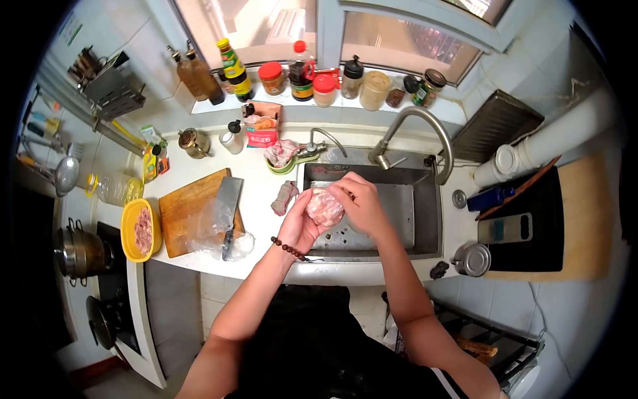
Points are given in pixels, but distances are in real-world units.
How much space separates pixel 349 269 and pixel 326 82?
2.030ft

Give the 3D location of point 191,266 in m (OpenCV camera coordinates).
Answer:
(-0.538, 0.289, 0.662)

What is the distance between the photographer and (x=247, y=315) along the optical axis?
1.003 feet

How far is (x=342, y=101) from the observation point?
2.124 ft

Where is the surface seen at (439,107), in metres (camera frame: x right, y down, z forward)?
(0.470, -0.355, 0.677)

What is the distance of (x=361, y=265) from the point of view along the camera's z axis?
67.8cm

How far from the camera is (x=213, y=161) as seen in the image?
769 millimetres

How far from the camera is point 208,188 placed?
2.323ft

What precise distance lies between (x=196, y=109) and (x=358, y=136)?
657mm

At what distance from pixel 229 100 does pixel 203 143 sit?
207 mm

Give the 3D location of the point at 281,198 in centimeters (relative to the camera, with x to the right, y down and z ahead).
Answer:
(-14.8, 1.1, 70.2)

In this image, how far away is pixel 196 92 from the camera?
596 mm

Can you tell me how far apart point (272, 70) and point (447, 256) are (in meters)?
0.95

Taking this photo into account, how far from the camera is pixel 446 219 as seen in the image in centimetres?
73.1

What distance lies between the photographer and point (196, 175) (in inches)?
30.92

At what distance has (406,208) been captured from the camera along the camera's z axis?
96.2 centimetres

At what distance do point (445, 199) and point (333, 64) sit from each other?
26.80 inches
